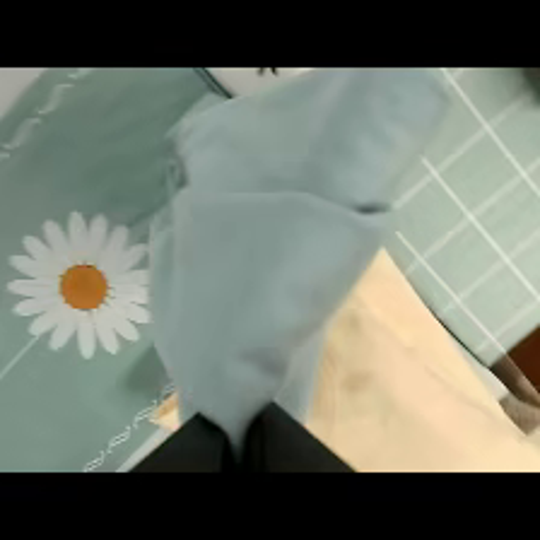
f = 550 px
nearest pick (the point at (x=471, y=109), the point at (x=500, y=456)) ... The point at (x=471, y=109)
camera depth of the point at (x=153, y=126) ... 43.7 cm
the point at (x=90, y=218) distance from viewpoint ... 45.1 cm
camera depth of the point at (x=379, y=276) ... 46.4 cm
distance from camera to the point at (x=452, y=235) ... 47.4 cm
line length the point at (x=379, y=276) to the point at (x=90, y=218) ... 24.4 cm
